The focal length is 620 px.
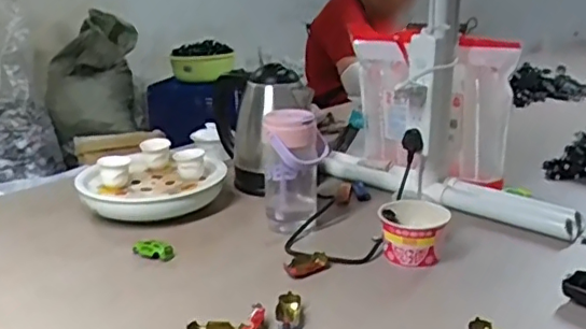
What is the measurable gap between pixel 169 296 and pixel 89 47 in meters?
1.785

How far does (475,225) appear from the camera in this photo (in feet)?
3.011

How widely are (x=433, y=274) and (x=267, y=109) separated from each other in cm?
43.2

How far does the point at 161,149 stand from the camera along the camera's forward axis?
1.107m

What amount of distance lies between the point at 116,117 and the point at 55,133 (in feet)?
0.796

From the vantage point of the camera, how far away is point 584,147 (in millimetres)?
1017

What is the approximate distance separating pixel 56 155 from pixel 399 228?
1.901m

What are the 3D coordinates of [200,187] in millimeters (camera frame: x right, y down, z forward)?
(-153, 39, 1027)

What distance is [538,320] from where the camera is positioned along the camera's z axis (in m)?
0.702

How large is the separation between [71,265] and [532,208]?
670mm

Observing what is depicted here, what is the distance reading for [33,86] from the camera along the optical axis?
2426 millimetres

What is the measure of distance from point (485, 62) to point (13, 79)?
6.185 feet

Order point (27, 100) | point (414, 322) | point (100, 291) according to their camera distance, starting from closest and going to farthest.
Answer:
point (414, 322) < point (100, 291) < point (27, 100)

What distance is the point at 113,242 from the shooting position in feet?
3.076

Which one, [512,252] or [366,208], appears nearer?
[512,252]

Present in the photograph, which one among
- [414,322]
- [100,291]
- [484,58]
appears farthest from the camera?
[484,58]

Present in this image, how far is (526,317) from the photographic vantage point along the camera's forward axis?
0.709 meters

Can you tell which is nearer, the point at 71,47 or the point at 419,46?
the point at 419,46

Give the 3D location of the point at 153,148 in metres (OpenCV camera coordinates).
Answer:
(-0.249, -0.028, 1.102)

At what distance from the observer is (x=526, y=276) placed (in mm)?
780

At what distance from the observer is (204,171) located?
108.4 cm

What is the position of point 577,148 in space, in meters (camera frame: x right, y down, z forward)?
(0.477, -0.026, 1.033)
